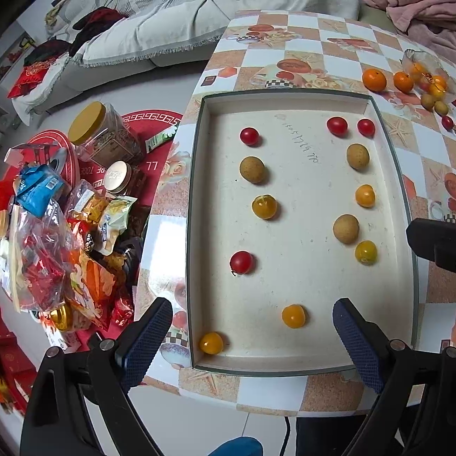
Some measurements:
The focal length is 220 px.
Would a robot be mistaken if it reported that the red cherry tomato at pixel (241, 263) appears left of the yellow-lidded jar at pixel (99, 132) in the camera image?
Answer:
yes
If the robot grabbed the red cherry tomato at pixel (241, 263) when it meant to grab the yellow-lidded jar, did it err to the left or right?
Answer:
right
Scanning upward from the bottom edge of the image, which of the red cherry tomato at pixel (241, 263) or the yellow-lidded jar do you hit first?
Answer:
the red cherry tomato
Someone says the yellow-lidded jar is nearer to the camera than the red cherry tomato at pixel (241, 263). Are they right?
Answer:
no
